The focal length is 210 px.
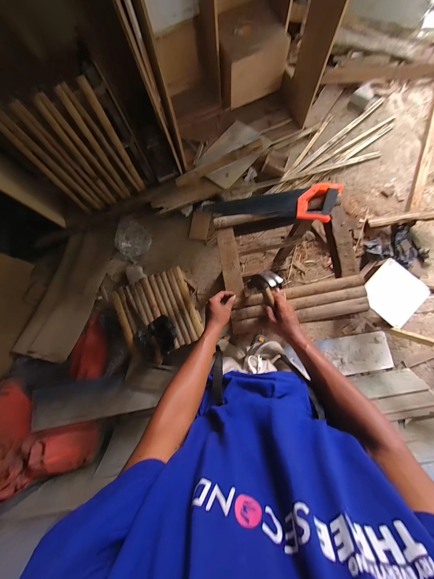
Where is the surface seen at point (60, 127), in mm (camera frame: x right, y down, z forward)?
(-726, -753, 986)

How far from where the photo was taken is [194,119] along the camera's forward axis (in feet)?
5.011

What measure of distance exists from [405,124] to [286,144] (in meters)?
0.856

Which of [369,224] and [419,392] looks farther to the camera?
[369,224]

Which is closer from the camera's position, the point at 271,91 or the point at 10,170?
the point at 10,170

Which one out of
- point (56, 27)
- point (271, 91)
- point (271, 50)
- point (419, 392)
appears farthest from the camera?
point (271, 91)

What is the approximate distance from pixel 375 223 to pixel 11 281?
2.388 m

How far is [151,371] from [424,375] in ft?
5.424

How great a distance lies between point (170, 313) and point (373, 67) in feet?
7.422

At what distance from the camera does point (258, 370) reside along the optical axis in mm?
466

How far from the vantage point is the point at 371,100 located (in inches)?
58.85

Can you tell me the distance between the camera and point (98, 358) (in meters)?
1.353

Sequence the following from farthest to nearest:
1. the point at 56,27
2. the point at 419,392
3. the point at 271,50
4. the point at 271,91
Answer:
the point at 271,91
the point at 271,50
the point at 419,392
the point at 56,27

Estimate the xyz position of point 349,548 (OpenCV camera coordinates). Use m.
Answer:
(0.100, 0.197, 0.161)

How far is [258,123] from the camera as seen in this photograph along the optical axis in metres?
1.488

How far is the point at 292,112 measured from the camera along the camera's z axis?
1446 mm

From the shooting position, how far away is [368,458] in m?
0.261

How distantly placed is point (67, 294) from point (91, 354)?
45.1 cm

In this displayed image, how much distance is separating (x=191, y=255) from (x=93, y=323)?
804 millimetres

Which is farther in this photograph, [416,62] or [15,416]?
[416,62]

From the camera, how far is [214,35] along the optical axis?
48.84 inches

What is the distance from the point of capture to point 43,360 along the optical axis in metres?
1.341

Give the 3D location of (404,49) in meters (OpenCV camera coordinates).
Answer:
(1.368, -1.750, 1.545)
